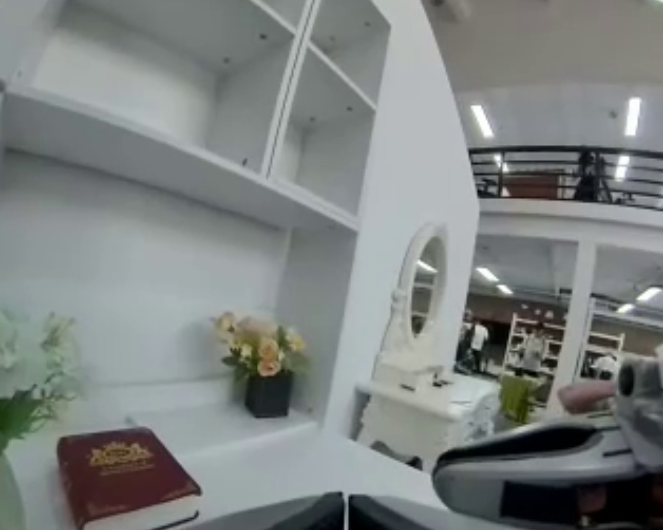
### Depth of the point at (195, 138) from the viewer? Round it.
Around 0.7 meters.

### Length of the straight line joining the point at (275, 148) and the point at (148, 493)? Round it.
Straight line: 0.6 meters.

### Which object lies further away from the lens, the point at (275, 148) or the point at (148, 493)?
The more distant is the point at (275, 148).

